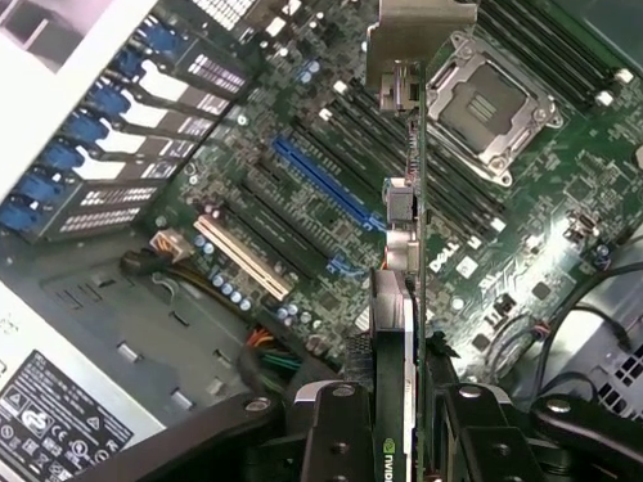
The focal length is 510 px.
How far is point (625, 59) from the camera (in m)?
0.356
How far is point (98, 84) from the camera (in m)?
0.257
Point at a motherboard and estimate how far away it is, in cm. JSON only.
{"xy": [556, 152], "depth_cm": 36.6}
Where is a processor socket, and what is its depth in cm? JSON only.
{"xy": [490, 108], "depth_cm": 36.6}
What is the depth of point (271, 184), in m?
0.380
